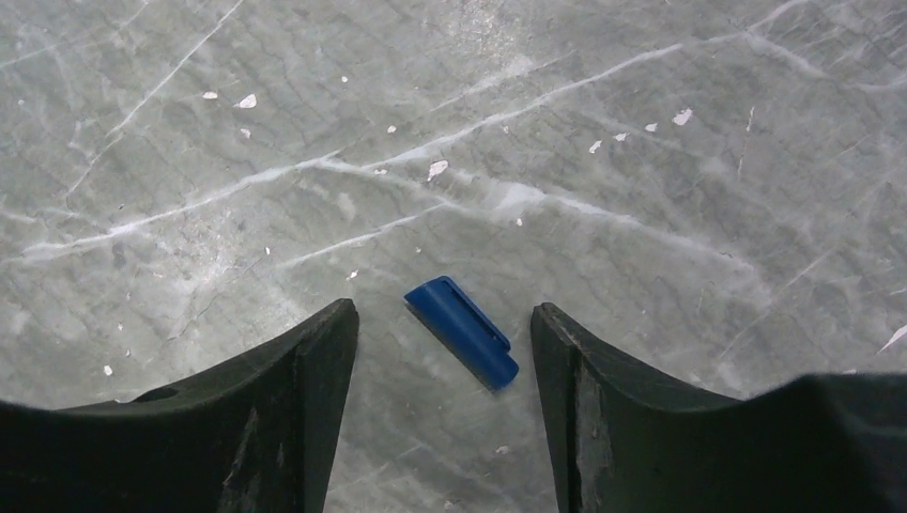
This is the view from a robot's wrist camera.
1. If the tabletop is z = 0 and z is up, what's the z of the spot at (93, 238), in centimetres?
0.0 cm
